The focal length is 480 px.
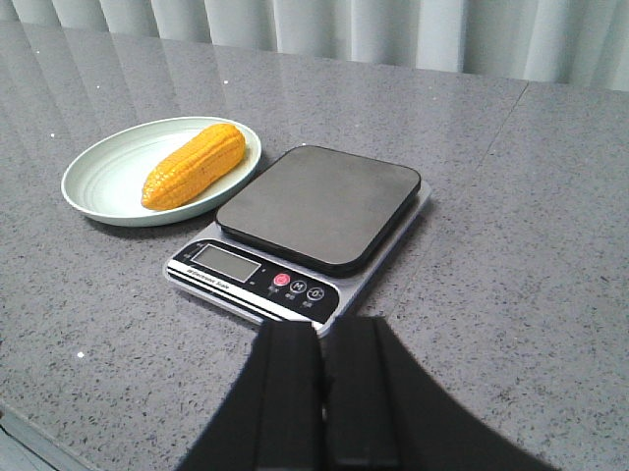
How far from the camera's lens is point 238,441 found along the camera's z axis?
71mm

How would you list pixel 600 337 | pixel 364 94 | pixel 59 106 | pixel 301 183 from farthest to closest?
1. pixel 59 106
2. pixel 364 94
3. pixel 301 183
4. pixel 600 337

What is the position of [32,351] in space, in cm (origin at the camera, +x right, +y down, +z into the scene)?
(-19.7, 9.0, 34.5)

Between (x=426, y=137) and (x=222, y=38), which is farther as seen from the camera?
(x=222, y=38)

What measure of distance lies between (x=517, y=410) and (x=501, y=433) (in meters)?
0.018

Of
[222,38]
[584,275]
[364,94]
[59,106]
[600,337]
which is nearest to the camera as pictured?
[600,337]

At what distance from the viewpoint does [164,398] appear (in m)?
0.305

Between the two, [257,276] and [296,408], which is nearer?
[296,408]

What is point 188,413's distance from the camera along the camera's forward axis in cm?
29.6

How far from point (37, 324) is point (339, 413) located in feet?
1.175

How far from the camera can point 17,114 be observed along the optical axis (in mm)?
703

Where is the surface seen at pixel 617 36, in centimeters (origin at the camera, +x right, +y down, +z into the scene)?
(37.0, -22.7, 58.9)

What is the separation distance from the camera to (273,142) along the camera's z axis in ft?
1.862

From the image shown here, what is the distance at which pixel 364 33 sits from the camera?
2.417 ft

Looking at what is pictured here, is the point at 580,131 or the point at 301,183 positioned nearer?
the point at 301,183

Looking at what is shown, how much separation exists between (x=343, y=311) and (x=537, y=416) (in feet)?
0.417

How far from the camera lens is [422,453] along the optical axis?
0.066 meters

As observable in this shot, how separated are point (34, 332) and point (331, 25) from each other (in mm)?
637

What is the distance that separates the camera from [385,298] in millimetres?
356

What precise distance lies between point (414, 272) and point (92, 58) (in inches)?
30.63

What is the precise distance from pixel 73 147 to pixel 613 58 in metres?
0.676

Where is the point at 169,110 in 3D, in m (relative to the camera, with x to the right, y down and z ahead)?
(-0.196, -0.157, 0.670)

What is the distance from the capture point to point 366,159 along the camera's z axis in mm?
444
